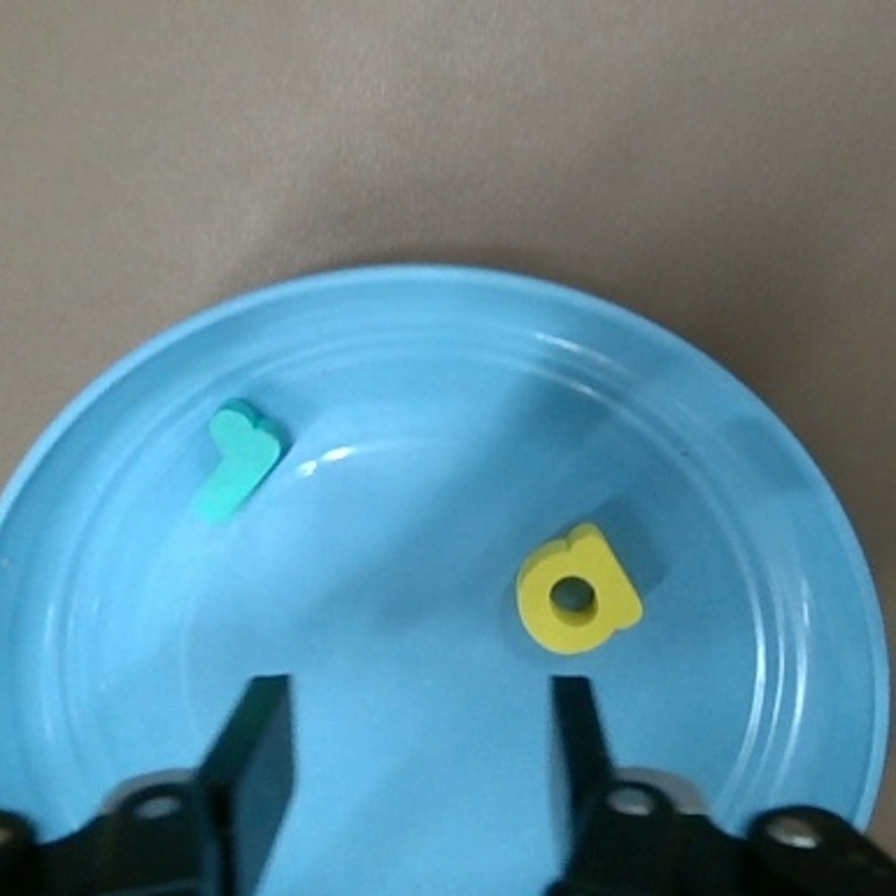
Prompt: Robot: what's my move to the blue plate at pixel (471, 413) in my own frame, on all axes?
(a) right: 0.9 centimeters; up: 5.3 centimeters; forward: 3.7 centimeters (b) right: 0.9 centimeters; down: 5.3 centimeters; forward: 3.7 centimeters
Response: a

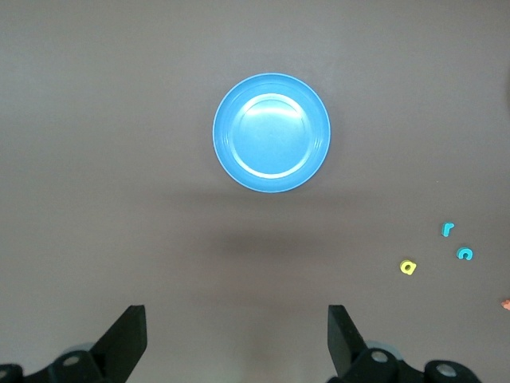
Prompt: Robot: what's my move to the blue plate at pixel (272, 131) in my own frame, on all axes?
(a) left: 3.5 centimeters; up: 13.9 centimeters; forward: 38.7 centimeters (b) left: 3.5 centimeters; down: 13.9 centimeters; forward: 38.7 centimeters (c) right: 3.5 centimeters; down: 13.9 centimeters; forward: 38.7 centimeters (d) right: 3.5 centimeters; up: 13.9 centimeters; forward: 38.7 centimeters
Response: d

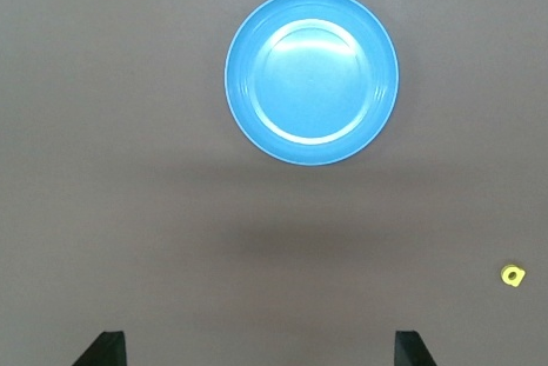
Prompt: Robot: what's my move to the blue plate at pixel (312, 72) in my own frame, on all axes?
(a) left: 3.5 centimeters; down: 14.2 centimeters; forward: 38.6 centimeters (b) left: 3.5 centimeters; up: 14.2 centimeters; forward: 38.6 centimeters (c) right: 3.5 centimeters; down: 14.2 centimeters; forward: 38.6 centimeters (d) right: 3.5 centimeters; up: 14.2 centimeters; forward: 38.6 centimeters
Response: d

